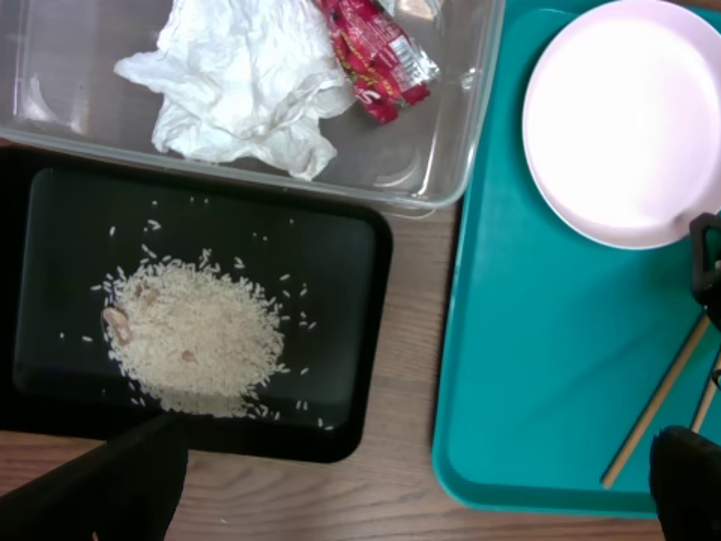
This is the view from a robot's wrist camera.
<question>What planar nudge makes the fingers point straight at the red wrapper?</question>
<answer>left: 2.1 centimetres, up: 5.0 centimetres</answer>
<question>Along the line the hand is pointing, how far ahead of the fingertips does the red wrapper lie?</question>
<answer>29.8 centimetres</answer>
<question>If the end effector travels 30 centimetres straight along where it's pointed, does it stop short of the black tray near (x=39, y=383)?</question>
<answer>no</answer>
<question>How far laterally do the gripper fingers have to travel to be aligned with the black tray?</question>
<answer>left: 28.4 centimetres</answer>
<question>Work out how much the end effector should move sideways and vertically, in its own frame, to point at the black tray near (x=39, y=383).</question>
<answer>left: 28.4 centimetres, down: 16.1 centimetres</answer>
